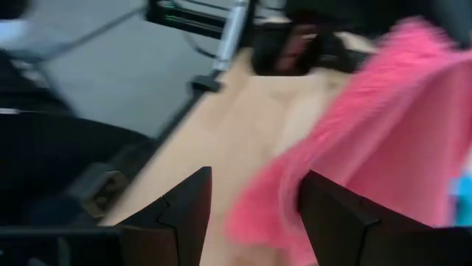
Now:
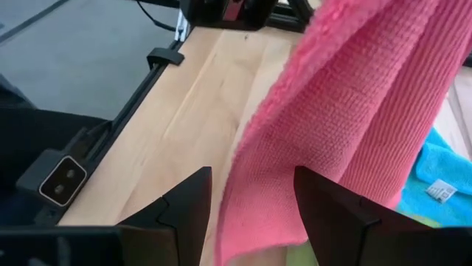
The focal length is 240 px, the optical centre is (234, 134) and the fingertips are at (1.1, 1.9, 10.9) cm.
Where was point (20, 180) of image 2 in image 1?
[68, 189]
